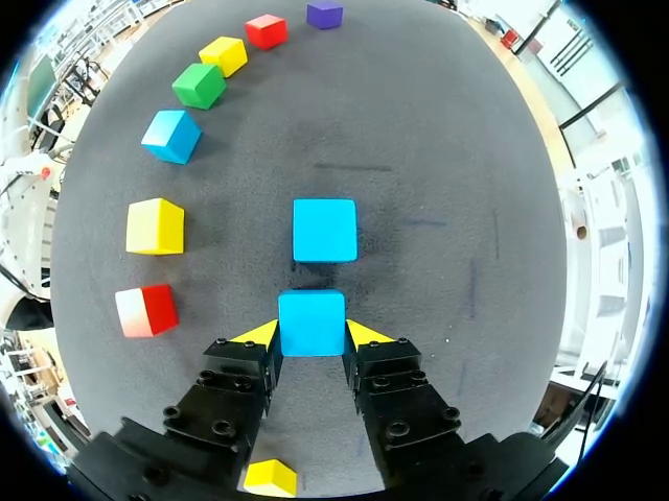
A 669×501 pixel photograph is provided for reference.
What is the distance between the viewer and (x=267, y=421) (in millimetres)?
115

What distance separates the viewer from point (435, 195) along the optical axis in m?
0.137

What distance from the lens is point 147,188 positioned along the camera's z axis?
0.131 metres

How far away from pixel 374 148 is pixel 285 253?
0.302ft

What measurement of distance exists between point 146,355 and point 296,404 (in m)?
0.121

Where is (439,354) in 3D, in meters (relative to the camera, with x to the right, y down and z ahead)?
(0.083, 0.078, 0.124)

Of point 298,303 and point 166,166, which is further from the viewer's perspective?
point 166,166

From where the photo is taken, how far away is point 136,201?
0.422 ft

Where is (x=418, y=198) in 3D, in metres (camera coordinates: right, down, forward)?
(0.066, -0.030, 0.136)

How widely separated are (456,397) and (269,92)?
288 millimetres

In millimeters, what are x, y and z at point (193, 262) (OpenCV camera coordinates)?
(-82, 12, 126)

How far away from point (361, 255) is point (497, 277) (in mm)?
116

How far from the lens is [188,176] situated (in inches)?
5.22

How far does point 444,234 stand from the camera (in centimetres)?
13.4

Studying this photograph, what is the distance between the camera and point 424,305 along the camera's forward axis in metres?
0.128

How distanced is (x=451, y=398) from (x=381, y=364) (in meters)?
0.127

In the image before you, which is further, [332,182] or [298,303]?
[332,182]

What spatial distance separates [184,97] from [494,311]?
0.305 metres

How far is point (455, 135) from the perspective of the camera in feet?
0.474

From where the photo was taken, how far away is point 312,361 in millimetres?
122
